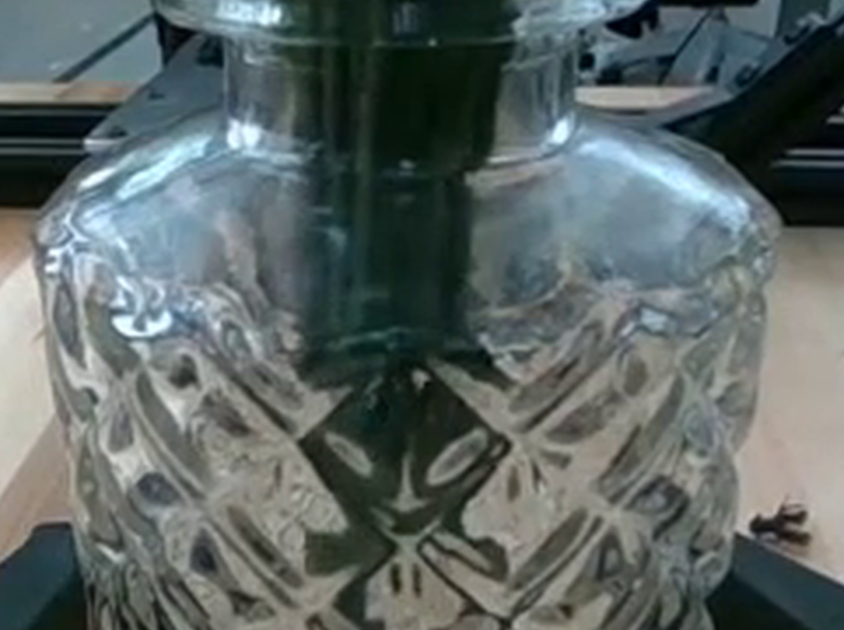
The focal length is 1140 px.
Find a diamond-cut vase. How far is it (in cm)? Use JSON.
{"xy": [404, 435], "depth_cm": 7.2}
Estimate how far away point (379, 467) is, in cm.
7.3
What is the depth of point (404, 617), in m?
0.077
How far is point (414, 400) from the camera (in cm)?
7.1
